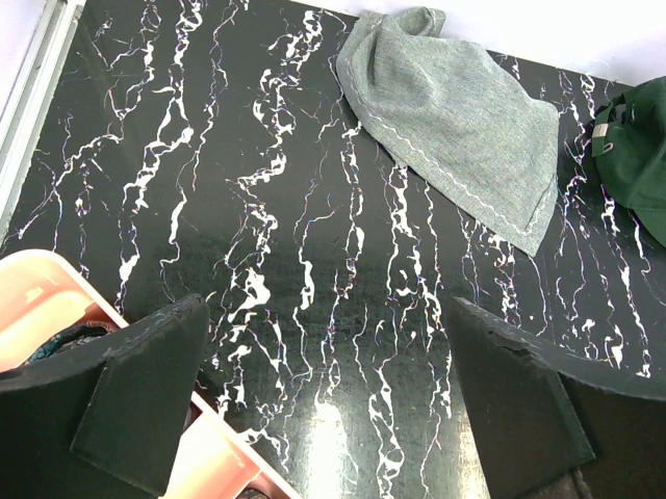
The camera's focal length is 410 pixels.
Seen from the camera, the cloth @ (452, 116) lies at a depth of 47.8cm.
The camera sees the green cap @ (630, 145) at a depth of 55.8cm.
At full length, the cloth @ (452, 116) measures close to 36.1cm.
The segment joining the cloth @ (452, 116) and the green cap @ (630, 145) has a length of 28.4cm.
